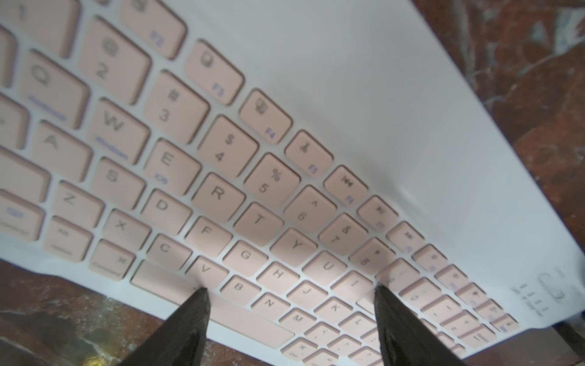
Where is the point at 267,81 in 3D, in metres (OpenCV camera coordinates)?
(-0.007, -0.026, 0.057)

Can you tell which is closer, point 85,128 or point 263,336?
point 85,128

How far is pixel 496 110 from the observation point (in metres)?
0.060

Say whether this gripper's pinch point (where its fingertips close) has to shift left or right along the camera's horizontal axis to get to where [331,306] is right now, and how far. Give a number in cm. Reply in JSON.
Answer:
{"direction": "right", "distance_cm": 1.9}

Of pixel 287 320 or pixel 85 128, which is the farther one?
pixel 287 320

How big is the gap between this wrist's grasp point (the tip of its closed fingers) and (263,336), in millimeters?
33

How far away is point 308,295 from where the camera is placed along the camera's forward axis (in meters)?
0.095

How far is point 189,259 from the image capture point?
0.084 m

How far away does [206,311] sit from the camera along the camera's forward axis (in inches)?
3.63

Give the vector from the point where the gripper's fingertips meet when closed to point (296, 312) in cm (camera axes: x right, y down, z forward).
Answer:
(0.3, 0.9, 0.5)

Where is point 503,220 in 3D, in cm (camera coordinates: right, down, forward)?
(8.0, 1.3, 7.7)

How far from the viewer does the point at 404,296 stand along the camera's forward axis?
0.315ft

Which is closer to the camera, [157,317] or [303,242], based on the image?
[303,242]

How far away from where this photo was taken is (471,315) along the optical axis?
9.8cm

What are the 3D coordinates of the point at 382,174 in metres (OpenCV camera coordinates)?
(0.031, -0.002, 0.069)

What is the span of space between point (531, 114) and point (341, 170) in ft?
0.187

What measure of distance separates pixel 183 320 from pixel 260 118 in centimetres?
7.3

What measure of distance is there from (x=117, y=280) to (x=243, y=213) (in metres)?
0.066

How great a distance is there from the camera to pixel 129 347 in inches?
4.50

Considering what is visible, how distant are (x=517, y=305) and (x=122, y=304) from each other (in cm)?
18.4

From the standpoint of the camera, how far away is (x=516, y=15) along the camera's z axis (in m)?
0.050

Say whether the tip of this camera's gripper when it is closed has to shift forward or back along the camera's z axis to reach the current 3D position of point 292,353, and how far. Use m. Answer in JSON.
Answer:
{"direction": "forward", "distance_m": 0.021}

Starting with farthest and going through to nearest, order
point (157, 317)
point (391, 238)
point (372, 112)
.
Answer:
1. point (157, 317)
2. point (391, 238)
3. point (372, 112)

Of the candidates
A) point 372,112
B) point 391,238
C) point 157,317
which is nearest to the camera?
point 372,112

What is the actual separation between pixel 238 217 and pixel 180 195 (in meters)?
0.021

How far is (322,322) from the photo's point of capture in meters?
0.104

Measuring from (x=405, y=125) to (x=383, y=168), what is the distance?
0.045 feet
